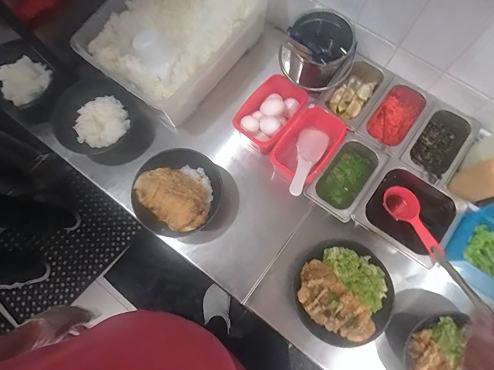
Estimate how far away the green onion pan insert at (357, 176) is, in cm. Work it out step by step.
Endpoints: (369, 140), (322, 208)
Actual span ≈ 17.8 cm
Apparent span = √((369 − 322)² + (208 − 140)²) = 83 px
Focal length ≈ 310 px
Distance = focal length × actual span ÷ apparent span = 310 × 17.8 ÷ 83 = 66.5 cm
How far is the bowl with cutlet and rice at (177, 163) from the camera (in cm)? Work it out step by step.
Endpoints: (131, 192), (221, 192)
Actual span ≈ 19.1 cm
Apparent span = 221 − 131 = 90 px
Distance = focal length × actual span ÷ apparent span = 310 × 19.1 ÷ 90 = 65.8 cm
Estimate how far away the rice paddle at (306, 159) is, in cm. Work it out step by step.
Endpoints: (318, 129), (291, 194)
Actual span ≈ 14.5 cm
Apparent span = √((318 − 291)² + (194 − 129)²) = 70 px
Distance = focal length × actual span ÷ apparent span = 310 × 14.5 ÷ 70 = 64.2 cm
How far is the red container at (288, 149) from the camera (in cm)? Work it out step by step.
Endpoints: (332, 114), (283, 177)
Actual span ≈ 17.1 cm
Apparent span = √((332 − 283)² + (177 − 114)²) = 80 px
Distance = focal length × actual span ÷ apparent span = 310 × 17.1 ÷ 80 = 66.3 cm
